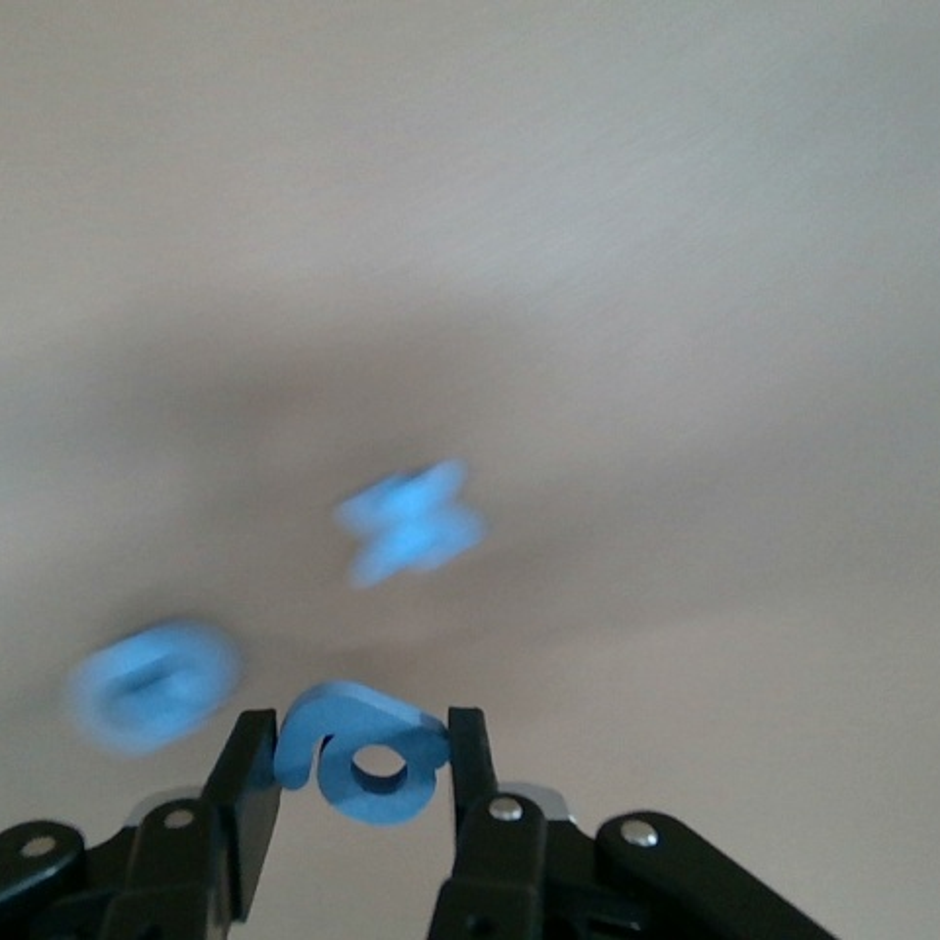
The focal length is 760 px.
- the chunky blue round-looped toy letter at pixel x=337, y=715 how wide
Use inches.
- 1.3 inches
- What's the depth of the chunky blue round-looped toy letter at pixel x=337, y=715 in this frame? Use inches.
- 5.8 inches
